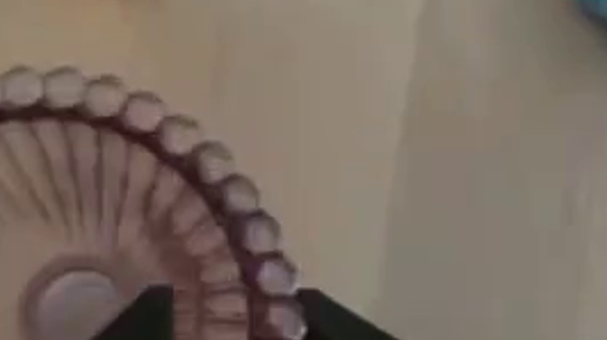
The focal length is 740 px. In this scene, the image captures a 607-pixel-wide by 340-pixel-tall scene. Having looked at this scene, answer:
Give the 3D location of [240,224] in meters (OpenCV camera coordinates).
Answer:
(-0.009, 0.007, 0.097)

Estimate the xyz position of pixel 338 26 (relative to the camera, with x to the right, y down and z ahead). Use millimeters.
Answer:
(8, -37, 198)

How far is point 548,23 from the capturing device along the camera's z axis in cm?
20.3

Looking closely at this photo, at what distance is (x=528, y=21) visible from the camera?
0.203 metres

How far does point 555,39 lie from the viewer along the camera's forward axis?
7.98 inches

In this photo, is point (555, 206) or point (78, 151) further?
point (555, 206)

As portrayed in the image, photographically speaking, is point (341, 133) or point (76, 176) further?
point (341, 133)

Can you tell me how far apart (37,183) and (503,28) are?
139 millimetres

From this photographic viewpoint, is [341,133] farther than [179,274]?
Yes

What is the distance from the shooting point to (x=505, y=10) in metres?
0.203

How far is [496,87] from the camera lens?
0.650 feet

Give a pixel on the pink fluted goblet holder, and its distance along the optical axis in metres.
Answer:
[35,302], 0.100 metres

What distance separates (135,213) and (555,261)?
0.400 ft

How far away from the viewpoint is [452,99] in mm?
196

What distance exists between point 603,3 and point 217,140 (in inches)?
3.80

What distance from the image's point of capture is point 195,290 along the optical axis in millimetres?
99

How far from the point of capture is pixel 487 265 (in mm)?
187

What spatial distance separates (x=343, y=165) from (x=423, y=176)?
0.020 m
